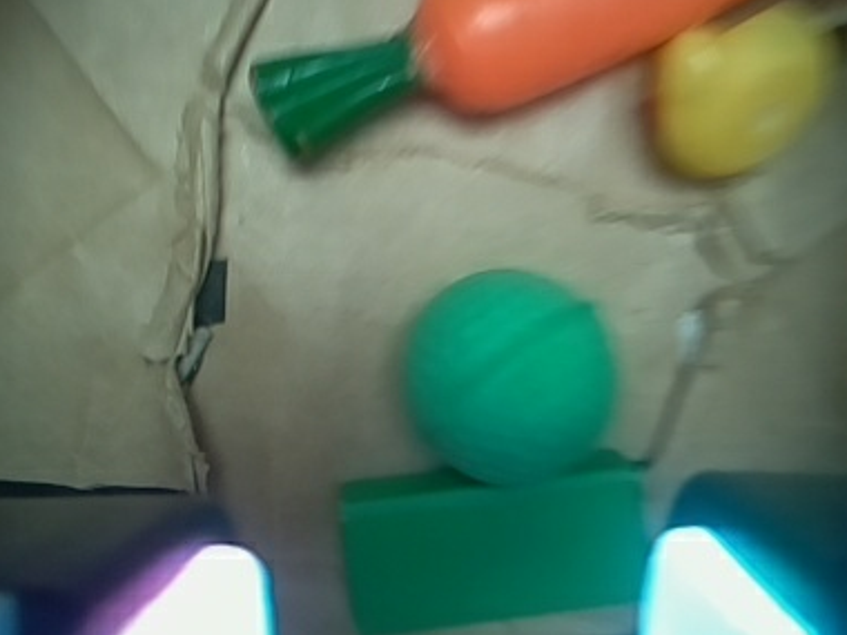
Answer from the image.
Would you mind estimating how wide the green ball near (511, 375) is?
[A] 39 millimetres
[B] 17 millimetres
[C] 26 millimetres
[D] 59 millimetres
A
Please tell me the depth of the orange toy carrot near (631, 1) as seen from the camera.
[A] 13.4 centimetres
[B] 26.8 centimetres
A
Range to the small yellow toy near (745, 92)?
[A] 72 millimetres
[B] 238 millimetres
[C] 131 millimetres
C
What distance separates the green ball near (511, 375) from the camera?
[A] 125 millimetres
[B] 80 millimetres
A
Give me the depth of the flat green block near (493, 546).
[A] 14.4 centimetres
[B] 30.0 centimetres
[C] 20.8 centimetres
A
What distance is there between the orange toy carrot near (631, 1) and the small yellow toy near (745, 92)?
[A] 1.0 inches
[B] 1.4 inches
A
